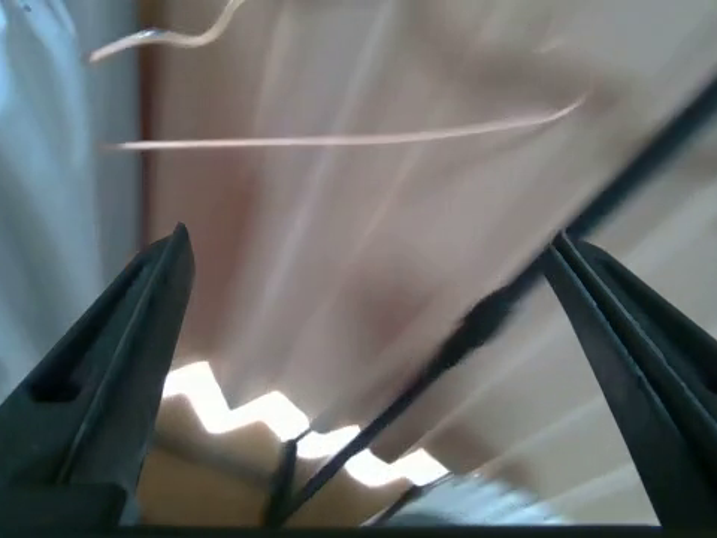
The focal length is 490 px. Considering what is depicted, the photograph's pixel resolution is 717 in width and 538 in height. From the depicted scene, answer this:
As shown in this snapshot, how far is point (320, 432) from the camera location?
1.05 metres

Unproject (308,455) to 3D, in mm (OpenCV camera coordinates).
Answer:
(-104, 390, 1010)

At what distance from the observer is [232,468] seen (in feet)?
3.08

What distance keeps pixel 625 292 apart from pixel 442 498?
0.70m

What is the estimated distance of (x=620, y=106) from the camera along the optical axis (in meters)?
0.42

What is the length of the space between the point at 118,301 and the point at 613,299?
0.12 metres

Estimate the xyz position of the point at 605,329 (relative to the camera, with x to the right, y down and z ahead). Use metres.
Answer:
(0.056, 0.014, 0.113)

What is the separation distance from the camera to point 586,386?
74.5 centimetres

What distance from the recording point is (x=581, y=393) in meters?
0.75

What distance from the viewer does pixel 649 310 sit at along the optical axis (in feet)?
0.38

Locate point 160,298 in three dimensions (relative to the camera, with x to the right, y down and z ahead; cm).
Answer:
(-5.1, 0.8, 12.3)

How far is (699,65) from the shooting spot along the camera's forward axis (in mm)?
392

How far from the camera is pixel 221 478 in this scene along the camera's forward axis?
0.92m

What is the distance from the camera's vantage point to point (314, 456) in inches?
40.02
